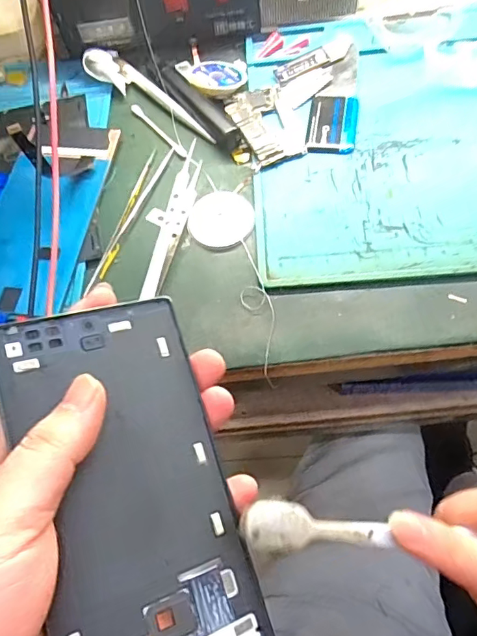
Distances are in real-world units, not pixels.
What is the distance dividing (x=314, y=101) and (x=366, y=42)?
0.073 m

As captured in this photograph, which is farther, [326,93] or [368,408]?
[368,408]

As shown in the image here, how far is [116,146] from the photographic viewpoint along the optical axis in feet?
1.210

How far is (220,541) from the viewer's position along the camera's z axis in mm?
196

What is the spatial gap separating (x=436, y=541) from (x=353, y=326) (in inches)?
5.01

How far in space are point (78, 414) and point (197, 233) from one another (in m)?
0.185

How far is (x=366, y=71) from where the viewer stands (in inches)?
14.92

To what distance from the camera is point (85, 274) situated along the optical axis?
0.325m

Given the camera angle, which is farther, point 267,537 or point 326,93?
point 326,93

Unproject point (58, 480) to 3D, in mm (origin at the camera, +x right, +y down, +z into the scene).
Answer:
(-60, 54, 164)

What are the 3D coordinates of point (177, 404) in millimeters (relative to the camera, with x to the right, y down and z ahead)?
(-26, 36, 208)

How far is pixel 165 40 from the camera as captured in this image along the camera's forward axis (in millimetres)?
400

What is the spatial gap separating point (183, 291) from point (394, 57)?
25.0 centimetres

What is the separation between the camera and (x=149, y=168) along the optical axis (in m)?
0.363

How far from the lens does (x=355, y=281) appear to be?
30.3cm

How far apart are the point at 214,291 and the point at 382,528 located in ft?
0.555

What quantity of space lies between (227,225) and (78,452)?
20.2cm

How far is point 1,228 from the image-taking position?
1.134 ft

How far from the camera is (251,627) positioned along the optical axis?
0.189 meters

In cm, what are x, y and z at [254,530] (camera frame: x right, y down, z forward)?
(0.6, 7.8, 18.1)

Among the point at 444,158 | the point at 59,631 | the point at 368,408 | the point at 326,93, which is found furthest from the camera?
the point at 368,408

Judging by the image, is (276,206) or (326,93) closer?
(276,206)

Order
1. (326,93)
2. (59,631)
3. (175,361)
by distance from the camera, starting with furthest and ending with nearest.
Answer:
(326,93), (175,361), (59,631)
